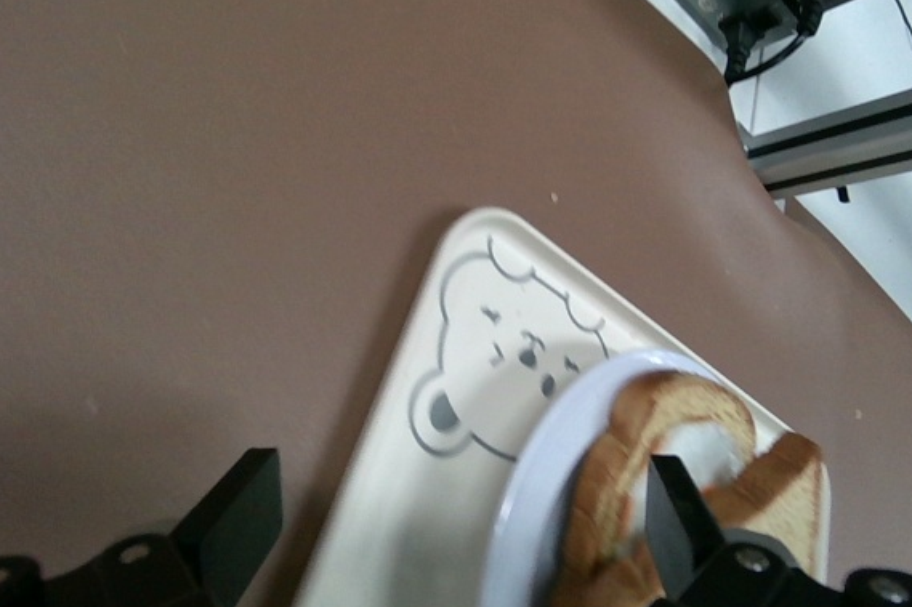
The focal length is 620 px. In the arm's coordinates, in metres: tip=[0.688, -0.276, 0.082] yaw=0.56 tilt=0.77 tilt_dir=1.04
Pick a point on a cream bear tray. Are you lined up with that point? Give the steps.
Cream bear tray: pixel (508, 319)
Where the gripper would land if lowered straight down: (325, 466)
Offset right in the image ≈ 0.088 m
Offset up in the image ≈ 0.061 m
Image right, in the arm's axes = (cos(yaw), sin(yaw)) = (cos(0.56), sin(0.56)) = (0.847, 0.531)
Image up, in the arm's axes = (-sin(yaw), cos(yaw)) = (-0.531, 0.847)
Move = offset right × image right + offset up × image up = 0.088 × (0.847, 0.531) + 0.061 × (-0.531, 0.847) = (0.042, 0.098) m
New position = tip + move = (0.688, -0.276) + (0.042, 0.098) = (0.730, -0.178) m
Length of the move = √(0.042² + 0.098²) = 0.107 m
Lined up (within 0.02 m)? 0.107 ≥ 0.02, so no
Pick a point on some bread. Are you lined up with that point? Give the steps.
Bread: pixel (773, 498)
Where the gripper would land if lowered straight down: (325, 466)
Offset right in the image ≈ 0.163 m
Offset up in the image ≈ -0.020 m
Image right, in the arm's axes = (cos(yaw), sin(yaw)) = (cos(0.56), sin(0.56)) = (0.847, 0.531)
Image up, in the arm's axes = (-sin(yaw), cos(yaw)) = (-0.531, 0.847)
Move = offset right × image right + offset up × image up = 0.163 × (0.847, 0.531) + (-0.020) × (-0.531, 0.847) = (0.149, 0.070) m
New position = tip + move = (0.688, -0.276) + (0.149, 0.070) = (0.837, -0.206) m
Length of the move = √(0.149² + 0.070²) = 0.165 m
Lined up (within 0.02 m)? 0.165 ≥ 0.02, so no
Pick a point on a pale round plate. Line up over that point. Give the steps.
Pale round plate: pixel (523, 551)
Where the gripper would land if lowered straight down: (325, 466)
Offset right in the image ≈ 0.077 m
Offset up in the image ≈ -0.037 m
Image right, in the arm's axes = (cos(yaw), sin(yaw)) = (cos(0.56), sin(0.56)) = (0.847, 0.531)
Image up, in the arm's axes = (-sin(yaw), cos(yaw)) = (-0.531, 0.847)
Move = offset right × image right + offset up × image up = 0.077 × (0.847, 0.531) + (-0.037) × (-0.531, 0.847) = (0.085, 0.010) m
New position = tip + move = (0.688, -0.276) + (0.085, 0.010) = (0.773, -0.266) m
Length of the move = √(0.085² + 0.010²) = 0.086 m
Lined up already (within 0.02 m)? 0.086 ≥ 0.02, so no
